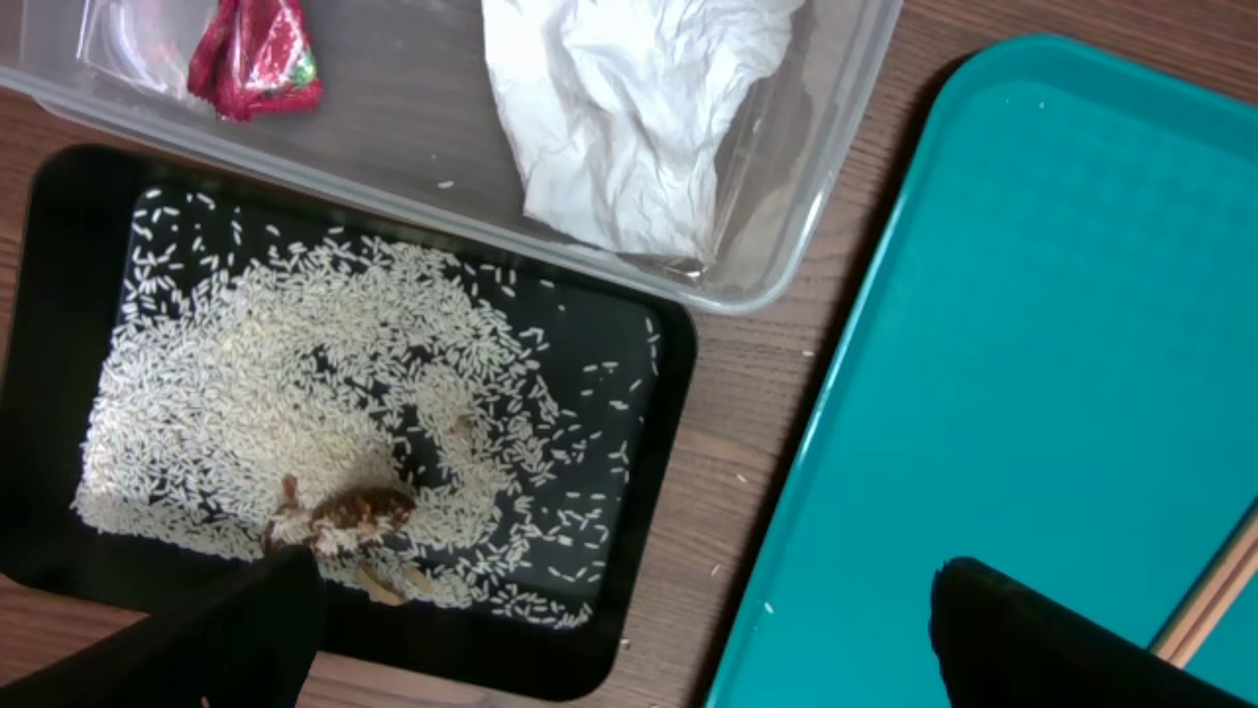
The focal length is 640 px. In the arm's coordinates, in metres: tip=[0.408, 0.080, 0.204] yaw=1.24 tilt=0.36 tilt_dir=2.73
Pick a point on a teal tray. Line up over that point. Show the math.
Teal tray: pixel (1032, 439)
Where the gripper would land: (615, 386)
Error right in the image ≈ 0.204 m
Error up in the image ≈ -0.025 m
Image right, in the arm's axes = (cos(yaw), sin(yaw)) = (cos(1.24), sin(1.24)) = (0.325, 0.946)
Image up, in the arm's axes = (-sin(yaw), cos(yaw)) = (-0.946, 0.325)
Move = error right · image right + error up · image up = 0.204 · (0.325, 0.946) + (-0.025) · (-0.946, 0.325) = (0.090, 0.185) m
Target = tip + move = (0.408, 0.080) + (0.090, 0.185) = (0.498, 0.265) m
Distance to move = √(0.090² + 0.185²) = 0.206 m
Already lined up (within 0.02 m)? 0.206 ≥ 0.02, so no
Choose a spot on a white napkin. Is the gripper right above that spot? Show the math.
White napkin: pixel (622, 75)
Where the gripper would land: (615, 386)
Error right in the image ≈ 0.001 m
Error up in the image ≈ 0.130 m
Image right, in the arm's axes = (cos(yaw), sin(yaw)) = (cos(1.24), sin(1.24)) = (0.325, 0.946)
Image up, in the arm's axes = (-sin(yaw), cos(yaw)) = (-0.946, 0.325)
Move = error right · image right + error up · image up = 0.001 · (0.325, 0.946) + 0.130 · (-0.946, 0.325) = (-0.123, 0.043) m
Target = tip + move = (0.408, 0.080) + (-0.123, 0.043) = (0.285, 0.123) m
Distance to move = √((-0.123)² + 0.043²) = 0.130 m
Lined up (within 0.02 m)? 0.130 ≥ 0.02, so no
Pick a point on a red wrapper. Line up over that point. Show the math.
Red wrapper: pixel (250, 69)
Where the gripper would land: (615, 386)
Error right in the image ≈ -0.151 m
Error up in the image ≈ 0.133 m
Image right, in the arm's axes = (cos(yaw), sin(yaw)) = (cos(1.24), sin(1.24)) = (0.325, 0.946)
Image up, in the arm's axes = (-sin(yaw), cos(yaw)) = (-0.946, 0.325)
Move = error right · image right + error up · image up = -0.151 · (0.325, 0.946) + 0.133 · (-0.946, 0.325) = (-0.175, -0.100) m
Target = tip + move = (0.408, 0.080) + (-0.175, -0.100) = (0.233, -0.020) m
Distance to move = √((-0.175)² + (-0.100)²) = 0.202 m
Already lined up (within 0.02 m)? 0.202 ≥ 0.02, so no
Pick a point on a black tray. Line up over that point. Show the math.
Black tray: pixel (124, 571)
Where the gripper would land: (615, 386)
Error right in the image ≈ -0.236 m
Error up in the image ≈ -0.093 m
Image right, in the arm's axes = (cos(yaw), sin(yaw)) = (cos(1.24), sin(1.24)) = (0.325, 0.946)
Image up, in the arm's axes = (-sin(yaw), cos(yaw)) = (-0.946, 0.325)
Move = error right · image right + error up · image up = -0.236 · (0.325, 0.946) + (-0.093) · (-0.946, 0.325) = (0.011, -0.253) m
Target = tip + move = (0.408, 0.080) + (0.011, -0.253) = (0.419, -0.173) m
Distance to move = √(0.011² + (-0.253)²) = 0.253 m
Already lined up (within 0.02 m)? 0.253 ≥ 0.02, so no
